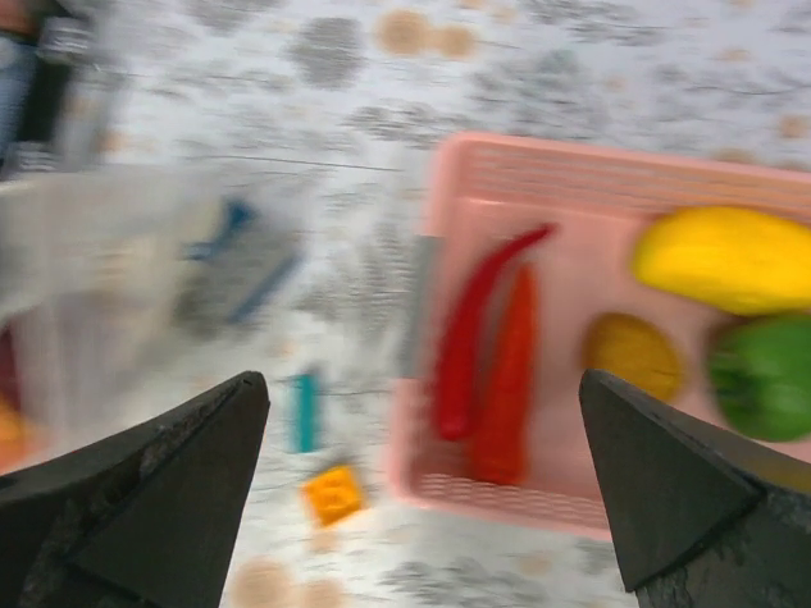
Q: Determine the axial distance between the fingertips and the pink basket at pixel (516, 182). No need to be exact.
A: The along-axis distance from the fingertips to the pink basket at pixel (516, 182) works out to 214 mm.
Q: Give me the side offset to the pink basket at pixel (516, 182), measured from the fingertips. No need to be exact.
A: The lateral move that lines the hand up with the pink basket at pixel (516, 182) is 60 mm to the right.
